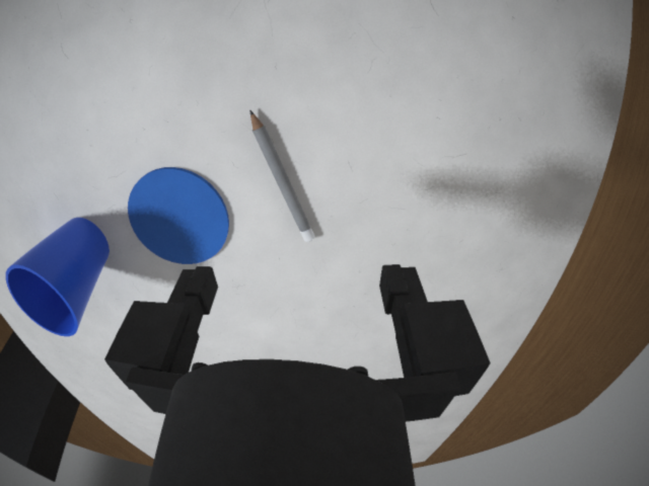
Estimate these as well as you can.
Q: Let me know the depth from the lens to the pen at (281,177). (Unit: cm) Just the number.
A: 20.3
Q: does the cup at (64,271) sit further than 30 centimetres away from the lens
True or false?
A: false
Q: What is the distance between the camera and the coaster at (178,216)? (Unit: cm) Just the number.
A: 22.0
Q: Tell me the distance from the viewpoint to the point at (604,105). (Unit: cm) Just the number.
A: 17.8
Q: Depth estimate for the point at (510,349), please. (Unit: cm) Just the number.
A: 37.7
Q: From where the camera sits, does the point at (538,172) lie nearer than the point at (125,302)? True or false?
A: true
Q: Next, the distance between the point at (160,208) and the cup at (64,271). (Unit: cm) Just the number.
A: 9.1
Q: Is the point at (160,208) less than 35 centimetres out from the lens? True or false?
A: true
